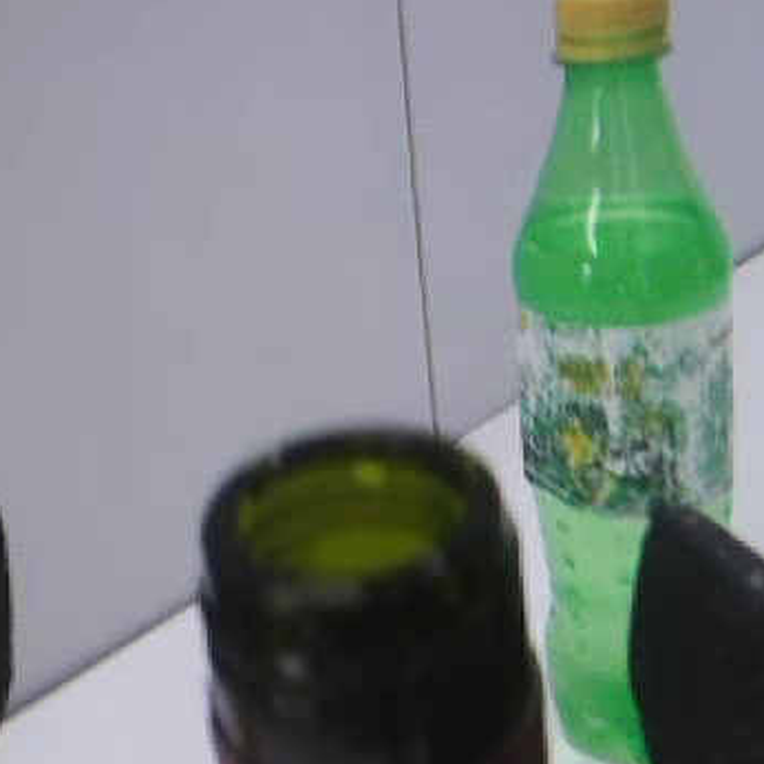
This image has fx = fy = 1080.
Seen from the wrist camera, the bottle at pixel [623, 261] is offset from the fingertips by 9cm right.
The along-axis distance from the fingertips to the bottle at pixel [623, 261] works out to 19cm.
